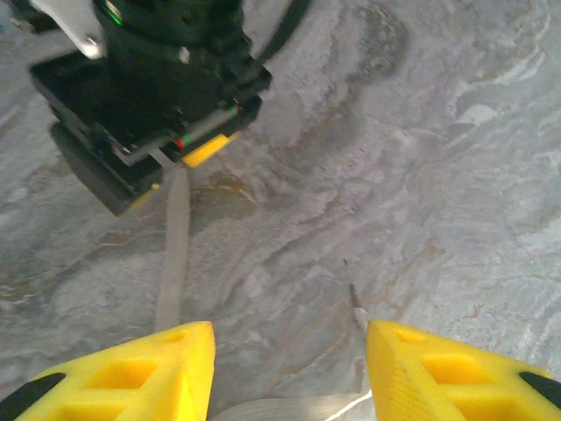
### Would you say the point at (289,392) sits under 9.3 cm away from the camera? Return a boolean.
False

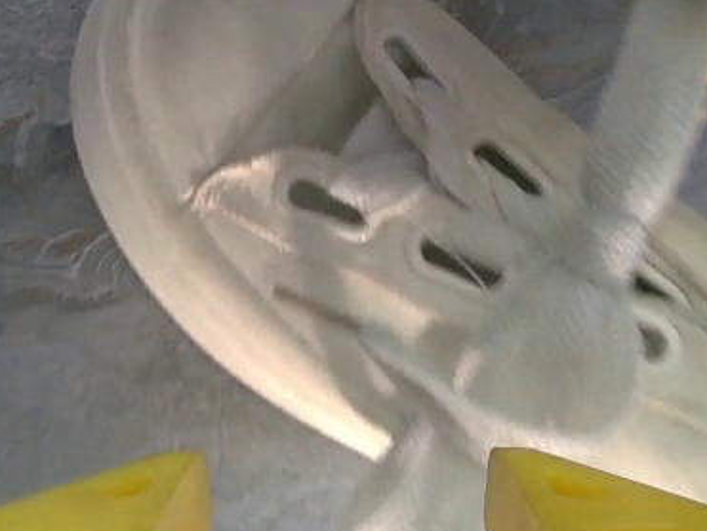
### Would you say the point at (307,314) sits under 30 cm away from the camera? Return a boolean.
True

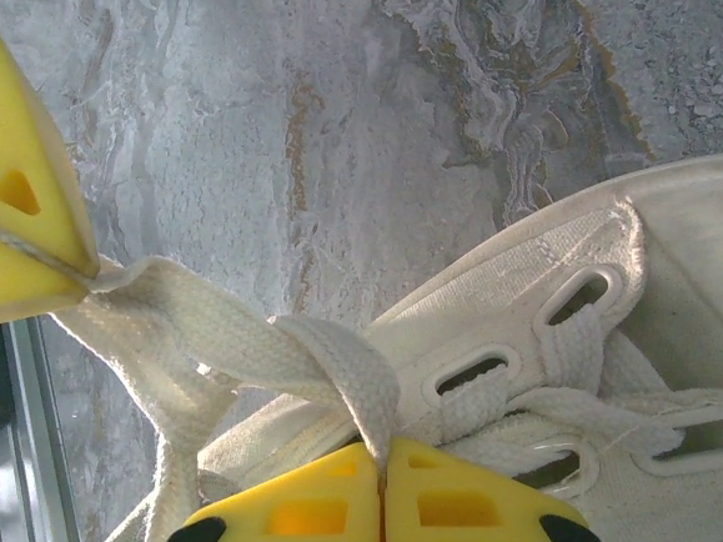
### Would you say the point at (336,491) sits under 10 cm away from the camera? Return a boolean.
True

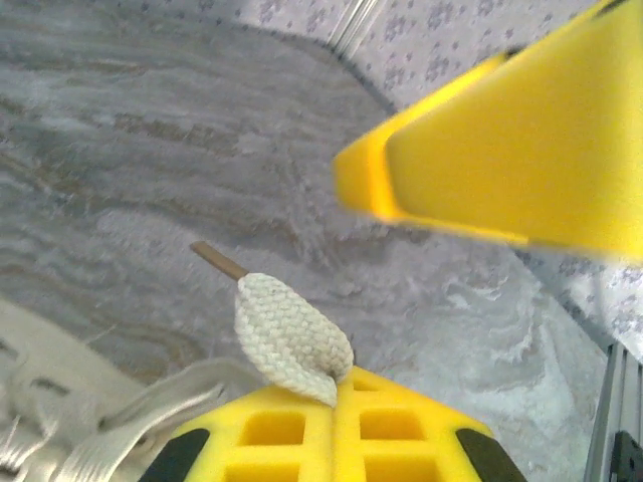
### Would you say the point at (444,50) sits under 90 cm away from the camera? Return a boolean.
True

